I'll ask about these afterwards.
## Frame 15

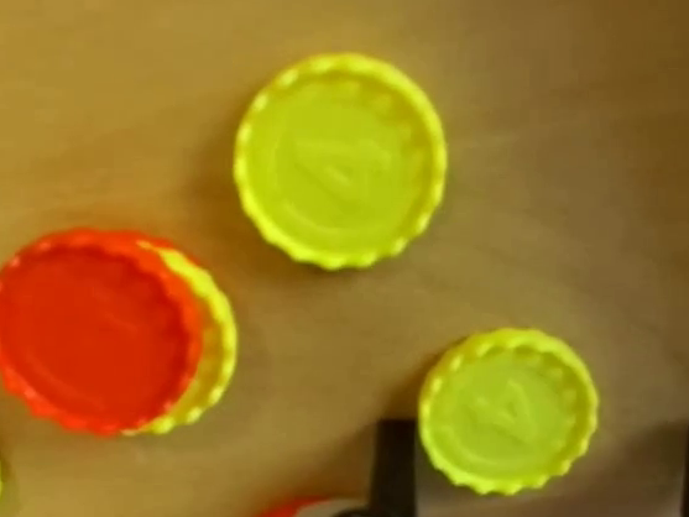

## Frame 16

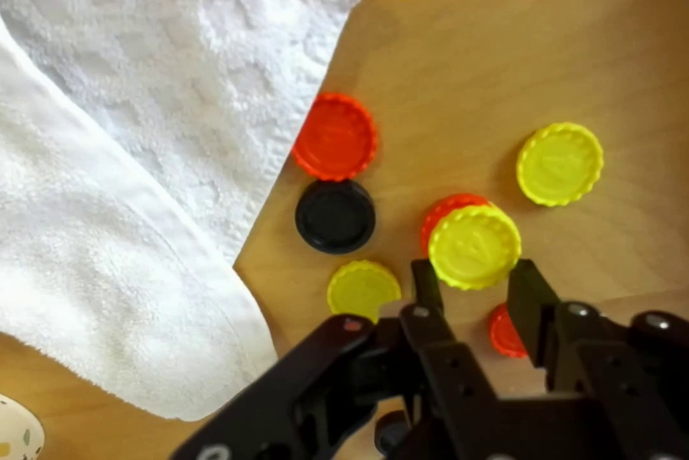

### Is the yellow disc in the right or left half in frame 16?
Right

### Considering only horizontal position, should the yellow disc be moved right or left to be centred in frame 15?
Left

